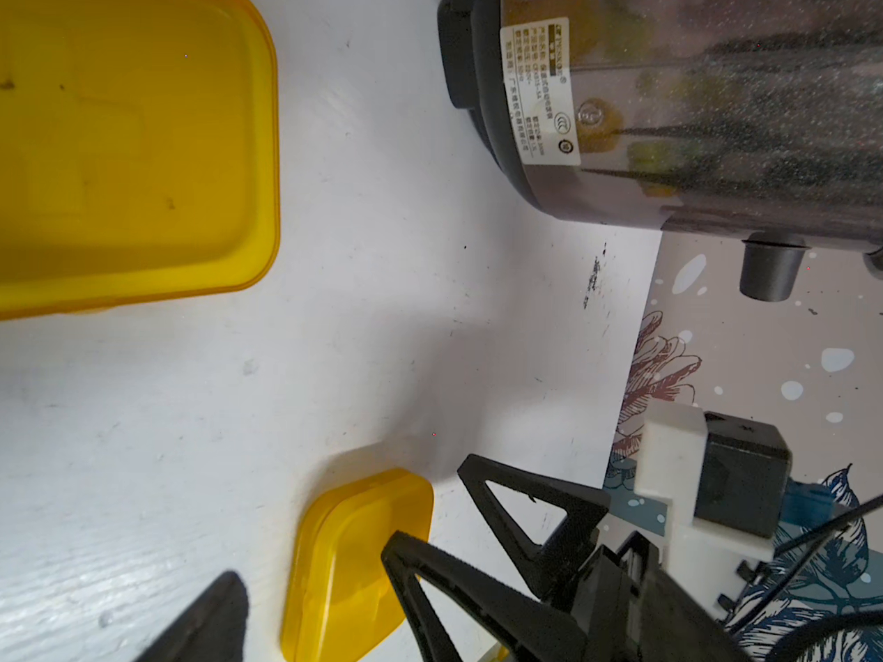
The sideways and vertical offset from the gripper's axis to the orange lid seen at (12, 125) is 8.5 cm left and 7.9 cm up.
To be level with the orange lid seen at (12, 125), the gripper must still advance 3.8 cm.
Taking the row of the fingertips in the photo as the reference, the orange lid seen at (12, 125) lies above it.
